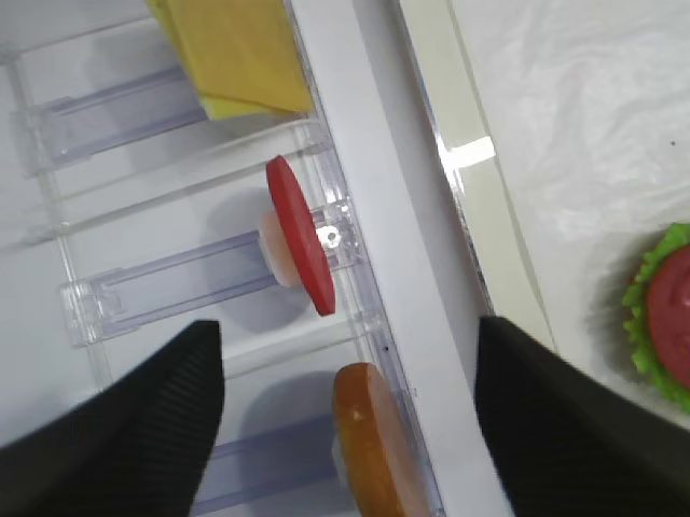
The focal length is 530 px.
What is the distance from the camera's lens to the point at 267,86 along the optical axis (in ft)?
0.887

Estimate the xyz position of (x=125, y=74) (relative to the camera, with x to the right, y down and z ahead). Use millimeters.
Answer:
(-135, -97, 325)

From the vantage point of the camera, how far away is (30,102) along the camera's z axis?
0.329m

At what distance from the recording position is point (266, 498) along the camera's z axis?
314mm

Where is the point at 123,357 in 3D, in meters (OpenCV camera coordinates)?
(-0.135, 0.075, 0.322)

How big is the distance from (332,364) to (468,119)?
0.165m

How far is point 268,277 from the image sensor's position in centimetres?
31.7

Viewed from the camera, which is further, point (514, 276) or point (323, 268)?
point (514, 276)

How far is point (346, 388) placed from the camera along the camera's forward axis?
234mm

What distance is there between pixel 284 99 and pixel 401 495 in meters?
0.198

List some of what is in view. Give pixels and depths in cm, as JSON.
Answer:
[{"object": "cheese slice", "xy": [236, 55], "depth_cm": 25.5}]

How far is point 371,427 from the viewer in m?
0.220

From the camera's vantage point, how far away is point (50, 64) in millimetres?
328

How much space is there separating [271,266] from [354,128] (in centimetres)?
10.5

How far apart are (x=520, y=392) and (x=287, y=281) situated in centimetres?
17.6

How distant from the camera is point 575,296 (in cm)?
30.1

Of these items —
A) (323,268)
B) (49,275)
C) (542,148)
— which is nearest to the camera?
(323,268)
